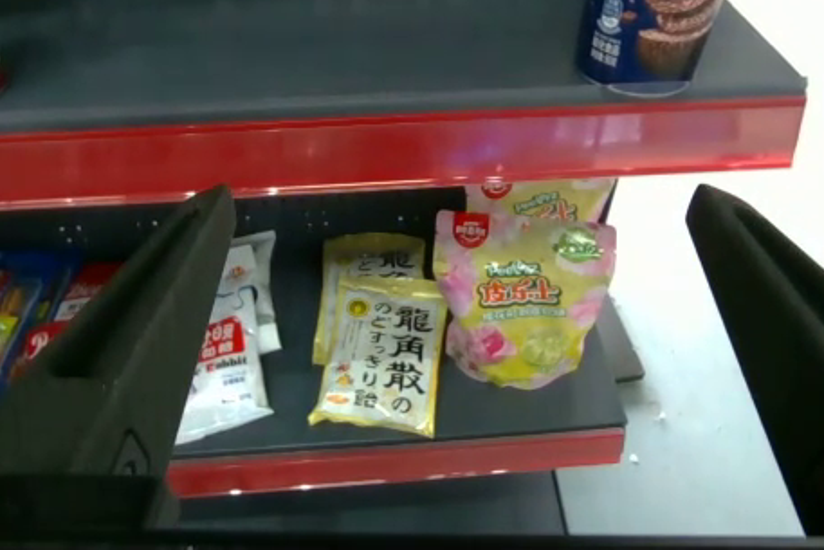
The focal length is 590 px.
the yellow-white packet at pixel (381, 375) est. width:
124 mm.
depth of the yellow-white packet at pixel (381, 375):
665 mm.
